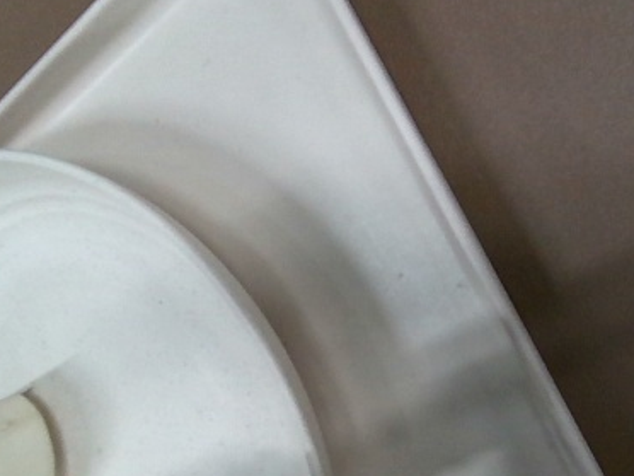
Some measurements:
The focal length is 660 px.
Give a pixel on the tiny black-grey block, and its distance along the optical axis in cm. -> I can't see the tiny black-grey block here.
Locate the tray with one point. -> (329, 179)
